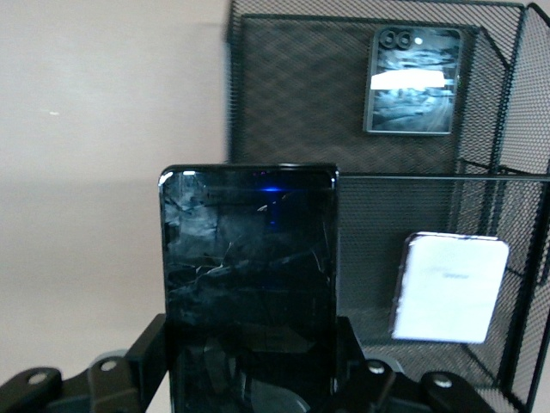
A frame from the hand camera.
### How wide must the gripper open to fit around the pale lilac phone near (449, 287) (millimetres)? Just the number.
75

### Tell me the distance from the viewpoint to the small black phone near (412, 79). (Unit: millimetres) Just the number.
267

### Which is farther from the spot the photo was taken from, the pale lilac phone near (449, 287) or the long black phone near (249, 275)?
pale lilac phone

